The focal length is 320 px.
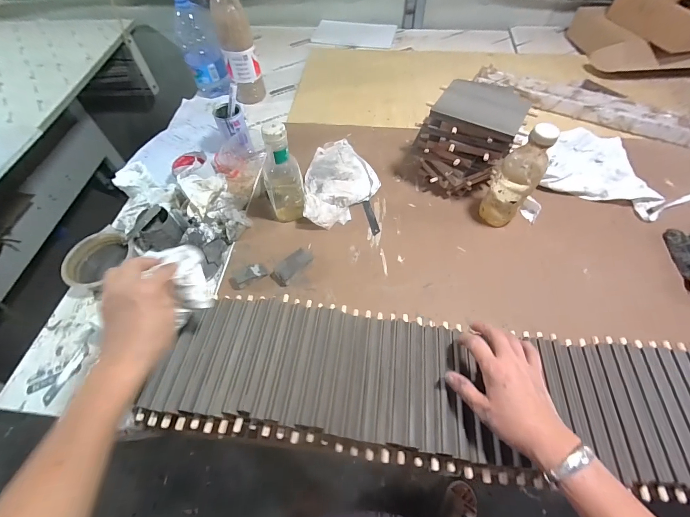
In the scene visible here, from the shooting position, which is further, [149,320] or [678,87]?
[678,87]

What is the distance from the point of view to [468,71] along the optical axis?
0.950m

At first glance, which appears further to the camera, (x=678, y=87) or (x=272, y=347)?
(x=678, y=87)

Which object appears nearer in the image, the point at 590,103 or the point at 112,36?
the point at 590,103

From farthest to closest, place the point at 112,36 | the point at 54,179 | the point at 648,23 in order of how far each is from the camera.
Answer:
1. the point at 54,179
2. the point at 112,36
3. the point at 648,23

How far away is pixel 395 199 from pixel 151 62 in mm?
1430

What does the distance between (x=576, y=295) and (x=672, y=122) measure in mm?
619

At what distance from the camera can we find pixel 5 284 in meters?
1.220

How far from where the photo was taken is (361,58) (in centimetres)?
107.2

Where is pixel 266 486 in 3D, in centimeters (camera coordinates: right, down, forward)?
(-27.3, 79.4, 111.0)

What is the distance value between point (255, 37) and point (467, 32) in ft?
2.586

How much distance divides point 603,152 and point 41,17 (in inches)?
80.52

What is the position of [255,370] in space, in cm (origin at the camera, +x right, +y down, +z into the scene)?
(-11.8, 14.7, 41.9)

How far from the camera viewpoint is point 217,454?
117.7cm

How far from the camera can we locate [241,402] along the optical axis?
39.7 cm

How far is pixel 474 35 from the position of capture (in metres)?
1.190

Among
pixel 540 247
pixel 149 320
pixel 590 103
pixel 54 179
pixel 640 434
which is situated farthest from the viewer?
pixel 54 179

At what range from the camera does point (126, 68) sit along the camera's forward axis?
1315 mm

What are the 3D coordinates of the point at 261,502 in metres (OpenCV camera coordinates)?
(-0.290, 0.845, 1.103)

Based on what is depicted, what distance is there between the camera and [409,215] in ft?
2.243

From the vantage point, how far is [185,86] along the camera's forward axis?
5.072 ft

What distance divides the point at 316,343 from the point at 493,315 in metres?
0.332

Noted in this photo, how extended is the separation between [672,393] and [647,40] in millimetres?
1076
